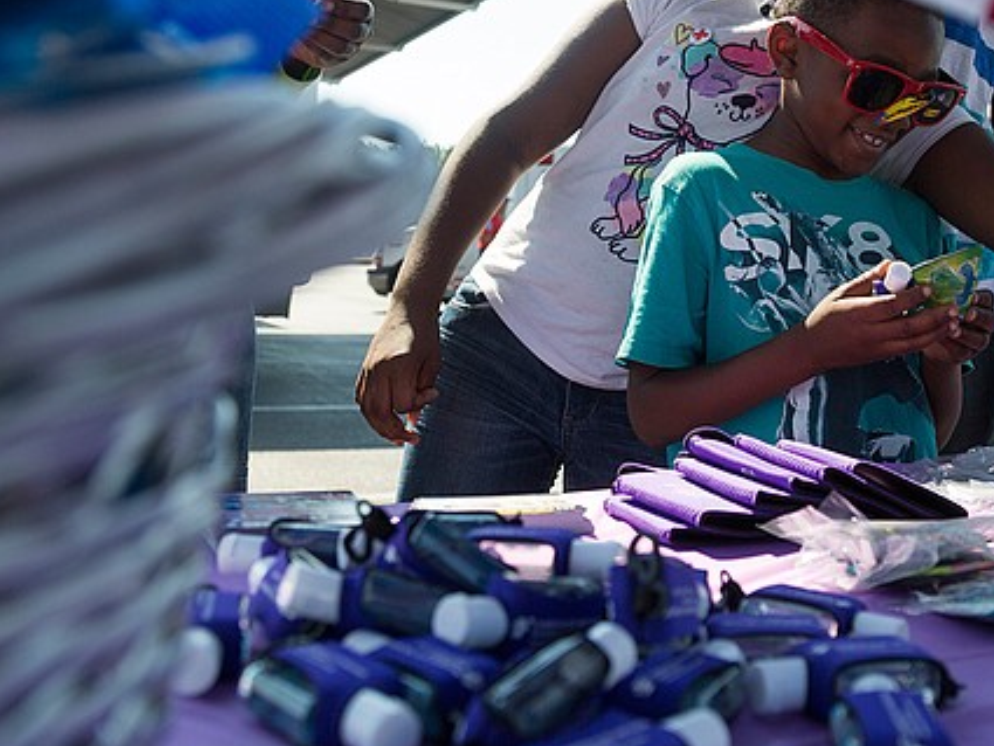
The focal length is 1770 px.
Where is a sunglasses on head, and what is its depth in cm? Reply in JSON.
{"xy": [885, 85], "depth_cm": 174.0}
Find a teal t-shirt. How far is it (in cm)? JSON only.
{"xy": [775, 279], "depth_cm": 174.2}
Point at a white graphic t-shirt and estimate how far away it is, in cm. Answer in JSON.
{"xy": [625, 160], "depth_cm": 194.4}
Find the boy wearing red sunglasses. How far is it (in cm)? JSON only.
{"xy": [805, 246], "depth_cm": 177.9}
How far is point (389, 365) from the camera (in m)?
1.756
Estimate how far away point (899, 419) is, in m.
1.762
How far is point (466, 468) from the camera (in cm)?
196.7
